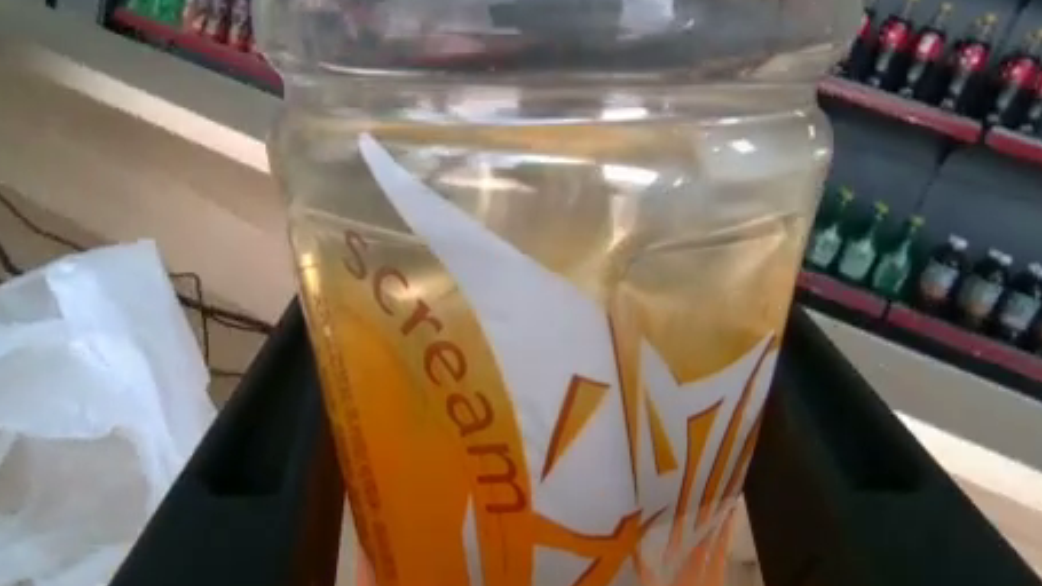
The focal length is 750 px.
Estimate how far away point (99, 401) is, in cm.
25.6
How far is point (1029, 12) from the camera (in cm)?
169.0
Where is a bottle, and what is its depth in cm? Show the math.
Pixel: (894, 264)
Edges: (882, 294), (914, 215)
Apparent size = sqrt((914 - 882)^2 + (294 - 215)^2) = 85 px
True size: about 19.2 cm
Distance = focal length * true size / apparent size = 750 * 19.2 / 85 = 169.4 cm
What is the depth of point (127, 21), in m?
2.11
